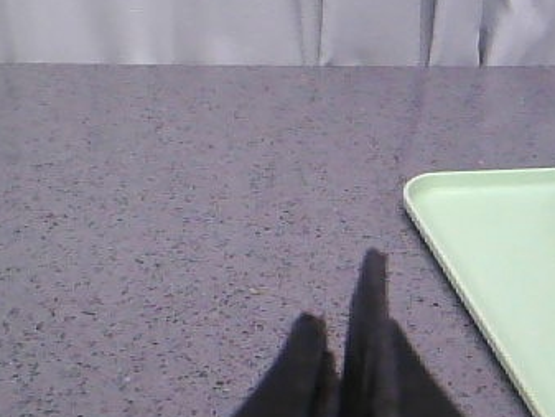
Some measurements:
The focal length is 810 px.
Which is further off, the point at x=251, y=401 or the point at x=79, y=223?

The point at x=79, y=223

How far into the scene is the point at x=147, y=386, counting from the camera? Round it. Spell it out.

Thirty-seven centimetres

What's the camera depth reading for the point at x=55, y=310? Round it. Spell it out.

Forty-two centimetres

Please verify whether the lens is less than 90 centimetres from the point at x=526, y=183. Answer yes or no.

Yes

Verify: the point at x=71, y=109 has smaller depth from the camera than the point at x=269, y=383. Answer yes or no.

No

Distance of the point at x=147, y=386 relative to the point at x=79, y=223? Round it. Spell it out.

Fifteen centimetres

